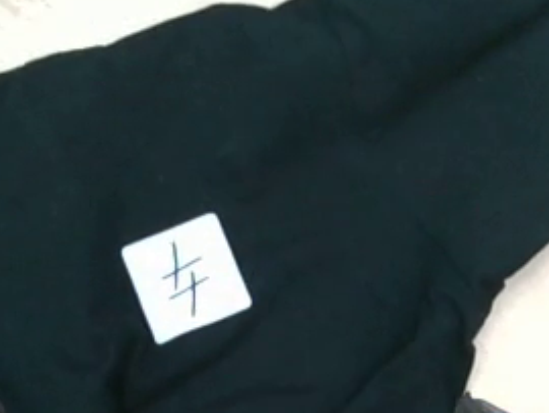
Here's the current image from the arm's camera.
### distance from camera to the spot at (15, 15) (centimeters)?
39.6 cm

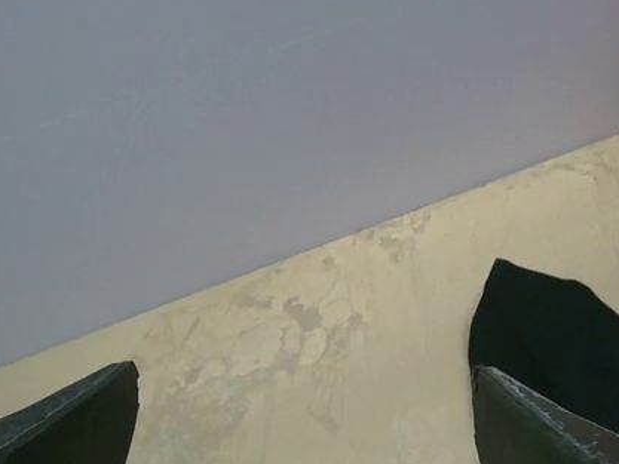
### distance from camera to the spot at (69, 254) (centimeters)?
54.3 cm

